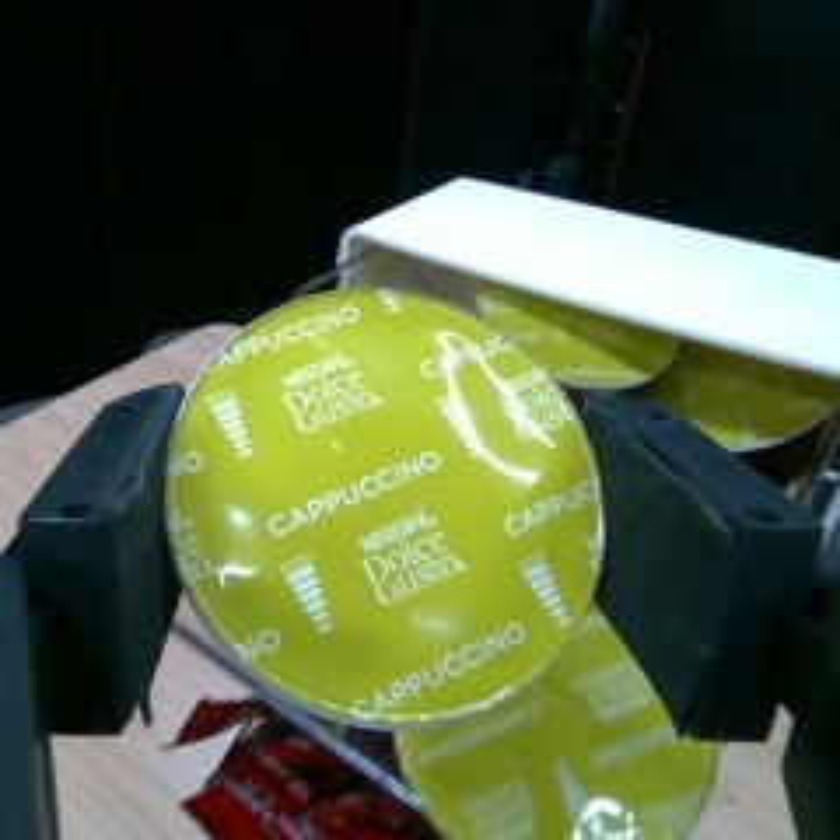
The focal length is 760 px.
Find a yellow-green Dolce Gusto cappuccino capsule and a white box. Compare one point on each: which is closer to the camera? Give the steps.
Yellow-green Dolce Gusto cappuccino capsule: pixel (386, 481), depth ~ 7.8 cm
White box: pixel (813, 313), depth ~ 17.6 cm
Depths: 7.8 < 17.6
Closer: yellow-green Dolce Gusto cappuccino capsule
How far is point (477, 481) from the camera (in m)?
0.079
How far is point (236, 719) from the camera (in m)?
0.234
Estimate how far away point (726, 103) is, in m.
1.487
